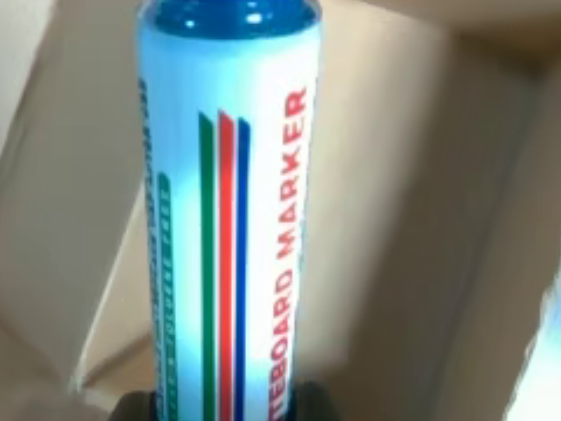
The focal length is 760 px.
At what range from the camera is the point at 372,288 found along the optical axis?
0.354 m

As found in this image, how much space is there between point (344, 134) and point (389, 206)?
0.039m

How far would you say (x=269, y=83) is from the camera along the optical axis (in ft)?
0.201

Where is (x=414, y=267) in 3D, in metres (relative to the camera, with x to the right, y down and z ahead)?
(0.060, 0.025, 0.353)

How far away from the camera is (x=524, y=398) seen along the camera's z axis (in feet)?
1.162

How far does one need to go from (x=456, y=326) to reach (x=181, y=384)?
0.952ft

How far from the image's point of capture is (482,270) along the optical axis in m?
0.351

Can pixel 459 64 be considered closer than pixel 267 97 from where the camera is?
No

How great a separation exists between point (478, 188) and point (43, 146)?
205 mm

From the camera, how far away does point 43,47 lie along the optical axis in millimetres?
362

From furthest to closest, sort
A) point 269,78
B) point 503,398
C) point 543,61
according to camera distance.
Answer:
point 543,61 > point 503,398 > point 269,78

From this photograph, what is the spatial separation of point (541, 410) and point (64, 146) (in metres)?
0.250

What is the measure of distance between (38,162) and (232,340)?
0.312 meters

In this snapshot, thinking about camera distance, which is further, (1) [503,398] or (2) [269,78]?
(1) [503,398]

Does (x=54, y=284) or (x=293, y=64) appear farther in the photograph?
(x=54, y=284)

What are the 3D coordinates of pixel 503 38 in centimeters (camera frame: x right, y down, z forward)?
(9.7, -7.6, 34.0)

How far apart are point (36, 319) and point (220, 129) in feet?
1.070

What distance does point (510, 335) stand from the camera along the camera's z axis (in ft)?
0.932

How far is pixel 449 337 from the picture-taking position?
0.353 metres

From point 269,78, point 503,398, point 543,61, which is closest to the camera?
point 269,78

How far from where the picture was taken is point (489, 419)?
10.82 inches

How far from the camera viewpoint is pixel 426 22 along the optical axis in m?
0.352

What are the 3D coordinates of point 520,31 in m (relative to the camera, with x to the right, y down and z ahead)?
(0.099, -0.075, 0.323)
